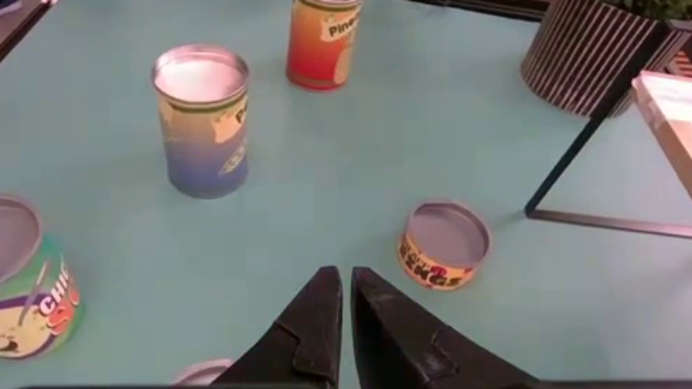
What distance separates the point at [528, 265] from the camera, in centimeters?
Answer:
Roughly 37.9 cm.
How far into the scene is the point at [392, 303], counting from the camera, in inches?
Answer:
Roughly 3.3 in.
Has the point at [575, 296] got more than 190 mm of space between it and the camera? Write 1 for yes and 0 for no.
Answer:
1
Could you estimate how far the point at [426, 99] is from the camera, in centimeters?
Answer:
Roughly 50.3 cm.
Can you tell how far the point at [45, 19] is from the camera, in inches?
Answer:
Roughly 19.2 in.
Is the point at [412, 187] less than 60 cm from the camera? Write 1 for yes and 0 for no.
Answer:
1
